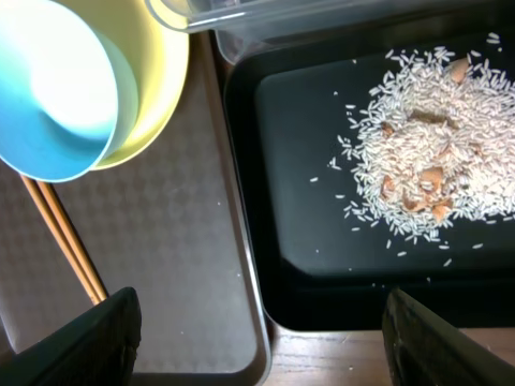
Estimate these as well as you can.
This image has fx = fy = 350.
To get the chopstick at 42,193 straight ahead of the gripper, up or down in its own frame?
Down
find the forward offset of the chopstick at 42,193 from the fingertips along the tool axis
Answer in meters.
0.207 m
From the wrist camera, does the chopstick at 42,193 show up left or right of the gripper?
Left
